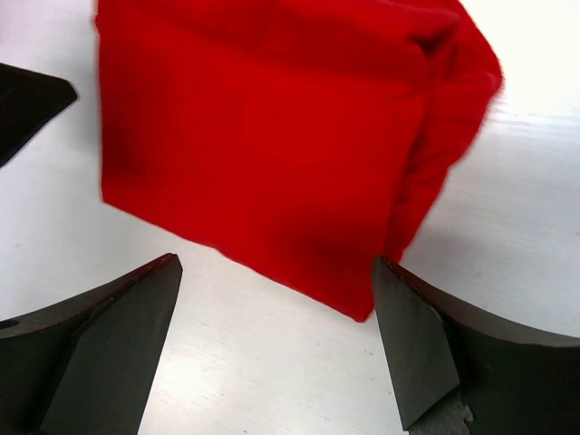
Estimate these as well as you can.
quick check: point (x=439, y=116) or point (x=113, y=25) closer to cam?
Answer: point (x=439, y=116)
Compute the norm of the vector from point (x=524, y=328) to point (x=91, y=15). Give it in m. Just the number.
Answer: 0.379
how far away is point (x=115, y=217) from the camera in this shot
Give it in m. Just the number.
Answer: 0.361
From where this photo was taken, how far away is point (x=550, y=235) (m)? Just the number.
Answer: 0.203
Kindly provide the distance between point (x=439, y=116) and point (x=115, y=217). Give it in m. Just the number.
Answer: 0.315
